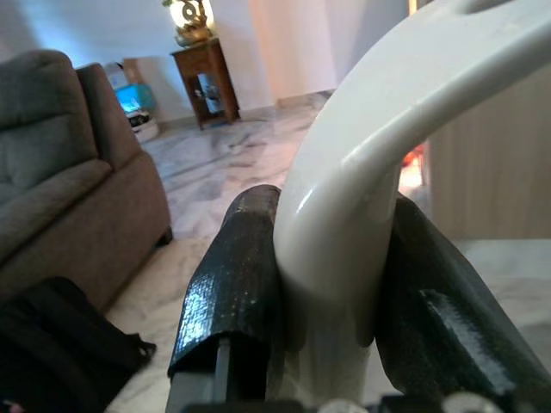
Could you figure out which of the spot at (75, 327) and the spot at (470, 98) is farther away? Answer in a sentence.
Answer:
Of the two, the spot at (75, 327) and the spot at (470, 98), the farther is the spot at (75, 327).
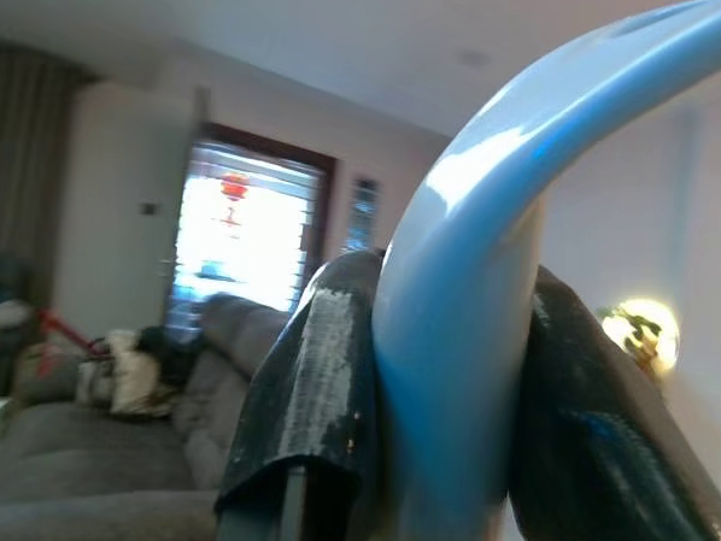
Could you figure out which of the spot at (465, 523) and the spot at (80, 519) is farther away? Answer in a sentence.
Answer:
Of the two, the spot at (465, 523) and the spot at (80, 519), the farther is the spot at (80, 519).
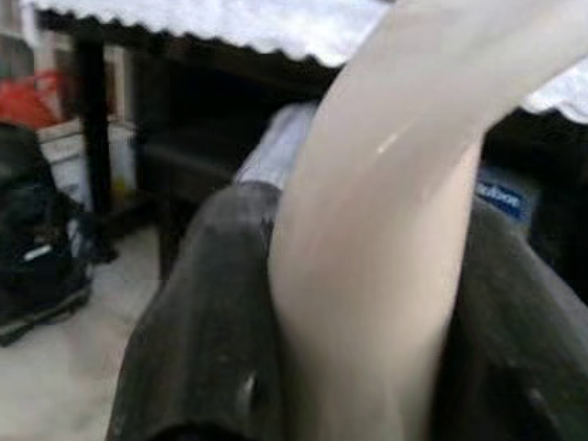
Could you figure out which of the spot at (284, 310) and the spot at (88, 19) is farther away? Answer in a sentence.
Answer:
Of the two, the spot at (284, 310) and the spot at (88, 19), the farther is the spot at (88, 19).
